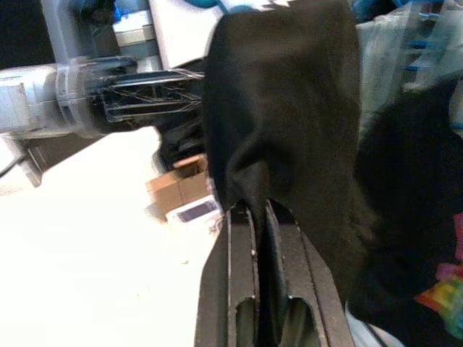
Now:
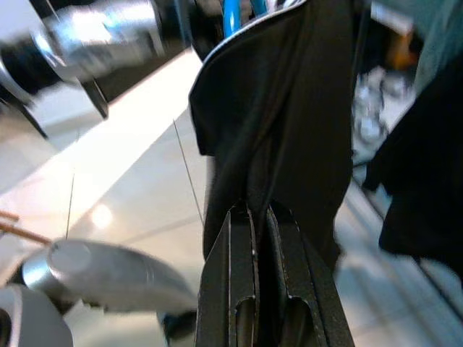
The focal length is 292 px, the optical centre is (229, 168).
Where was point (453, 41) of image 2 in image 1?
[380, 110]
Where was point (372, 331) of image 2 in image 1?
out of view
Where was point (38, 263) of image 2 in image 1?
out of view
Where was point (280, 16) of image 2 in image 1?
moved
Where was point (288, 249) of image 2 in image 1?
on the gripper
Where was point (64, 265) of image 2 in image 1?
out of view
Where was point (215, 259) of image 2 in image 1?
on the gripper
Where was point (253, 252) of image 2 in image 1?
on the gripper
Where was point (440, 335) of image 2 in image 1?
out of view
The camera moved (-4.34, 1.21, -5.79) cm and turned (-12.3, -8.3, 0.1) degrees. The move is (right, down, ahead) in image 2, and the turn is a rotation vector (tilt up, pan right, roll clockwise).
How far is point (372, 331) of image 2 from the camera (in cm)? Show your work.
Same point in image 1: out of view, so can't triangulate
Depth by eye ≈ 80.4 cm
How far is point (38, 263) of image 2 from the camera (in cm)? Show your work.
Same point in image 1: out of view, so can't triangulate
Depth by eye ≈ 35.8 cm
